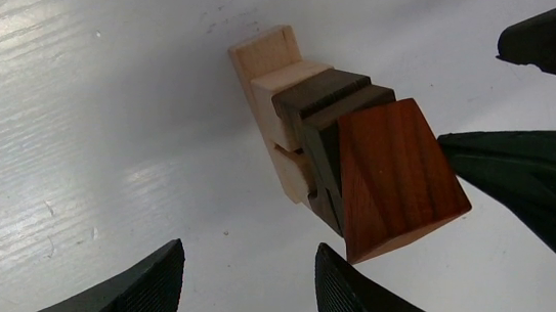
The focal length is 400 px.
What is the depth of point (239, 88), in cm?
20.3
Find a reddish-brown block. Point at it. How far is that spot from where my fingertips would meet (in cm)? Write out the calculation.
Where the fingertips would meet: at (246, 247), depth ~ 14.9 cm
Reddish-brown block: at (401, 191), depth ~ 12.0 cm
Ahead = object depth - fingertip depth = 12.0 - 14.9 = -2.9 cm
Right of the fingertips ~ 4.8 cm
Down from the fingertips ~ -2.0 cm
Total distance = sqrt(ahead**2 + right**2 + down**2) = sqrt((-2.9)**2 + 4.8**2 + (-2.0)**2) = 6.0 cm
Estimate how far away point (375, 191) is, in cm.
12.0
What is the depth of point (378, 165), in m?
0.122
